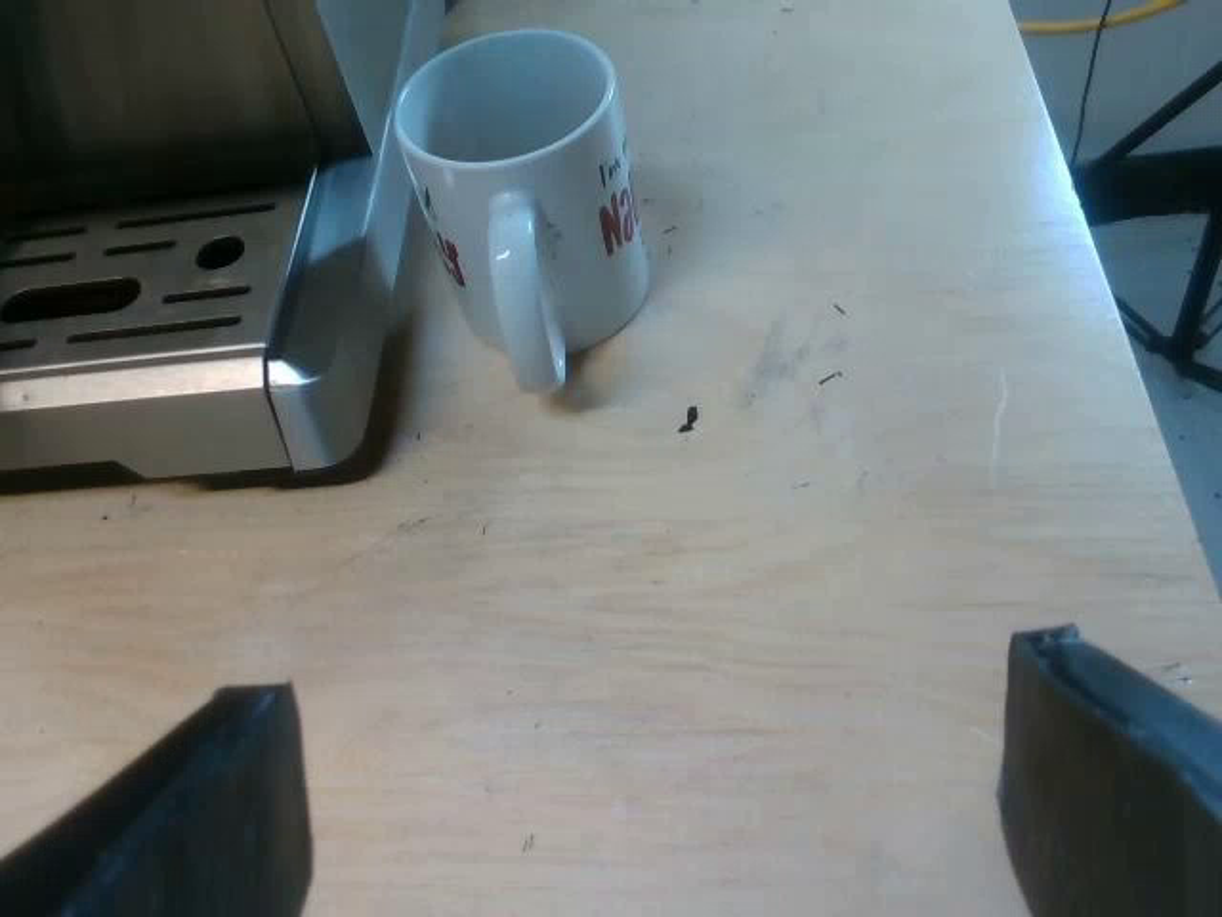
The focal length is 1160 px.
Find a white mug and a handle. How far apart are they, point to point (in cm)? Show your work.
White mug: pixel (510, 132), depth ≈ 46.3 cm
Handle: pixel (531, 335), depth ≈ 40.2 cm
Offset in the image plane ≈ 8.8 cm
Depth offset = 46.3 - 40.2 = 6.1 cm
Straight-line distance = √(offset in the image plane² + depth offset²) = √(8.8² + 6.1²) = 10.7 cm
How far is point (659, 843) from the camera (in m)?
0.340
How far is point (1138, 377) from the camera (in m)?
0.421
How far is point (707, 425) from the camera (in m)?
0.436
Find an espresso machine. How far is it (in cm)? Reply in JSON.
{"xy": [205, 190], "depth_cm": 47.7}
